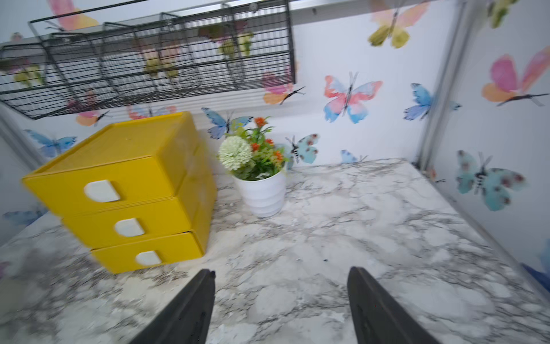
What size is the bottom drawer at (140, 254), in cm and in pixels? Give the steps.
Real size ≈ 18.2 cm
Endpoints: (100, 262), (198, 244)
Apparent size = sqrt((198 - 100)^2 + (262 - 244)^2) = 100 px
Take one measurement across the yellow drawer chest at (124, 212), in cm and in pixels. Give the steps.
Real size ≈ 28.8 cm
Endpoints: (108, 125), (135, 269)
Apparent size = sqrt((135 - 108)^2 + (269 - 125)^2) = 147 px
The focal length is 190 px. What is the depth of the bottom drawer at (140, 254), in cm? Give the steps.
Distance = focal length * real size / apparent size = 190 * 18.2 / 100 = 34.6 cm
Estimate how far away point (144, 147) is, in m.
0.309
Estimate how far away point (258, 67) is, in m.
0.463
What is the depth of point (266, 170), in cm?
41.4
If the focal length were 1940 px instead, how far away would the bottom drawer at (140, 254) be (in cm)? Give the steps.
Distance = focal length * real size / apparent size = 1940 * 18.2 / 100 = 353.1 cm
